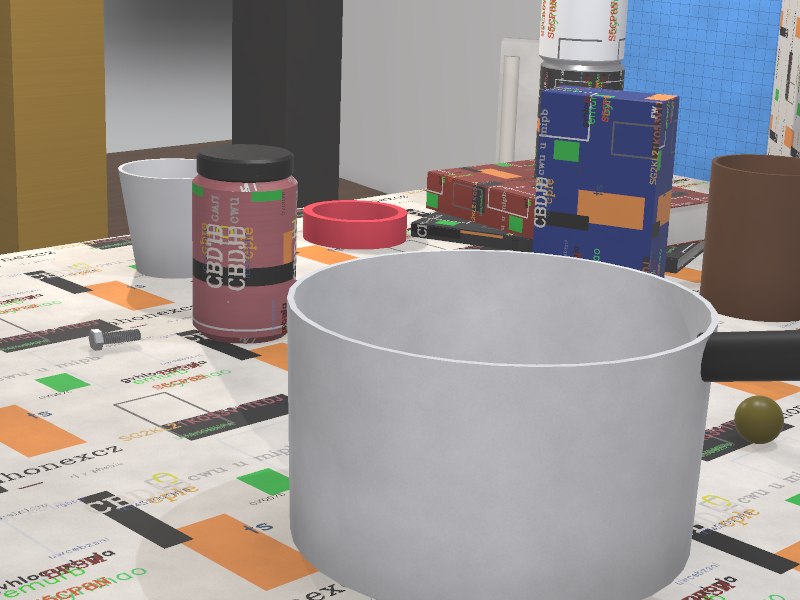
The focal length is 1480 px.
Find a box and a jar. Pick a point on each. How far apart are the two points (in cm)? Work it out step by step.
Box: pixel (605, 176), depth ≈ 103.9 cm
Jar: pixel (243, 242), depth ≈ 97.4 cm
Difference across the image ≈ 25.1 cm
Depth difference = 103.9 - 97.4 = 6.5 cm
Total distance = √(difference across the image² + depth difference²) = √(25.1² + 6.5²) = 25.9 cm
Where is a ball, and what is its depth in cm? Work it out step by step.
Location: (759, 419)
Edges: (734, 419), (783, 419)
Span in pixels = 783 - 734 = 49 px
Real span ≈ 2.7 cm
Depth = focal length · real span / span in pixels = 1480 · 2.7 / 49 = 81.6 cm
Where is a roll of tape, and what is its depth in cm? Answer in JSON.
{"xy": [354, 230], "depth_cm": 126.4}
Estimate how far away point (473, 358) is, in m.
0.802
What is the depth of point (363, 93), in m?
5.572
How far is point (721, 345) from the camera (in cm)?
64.6
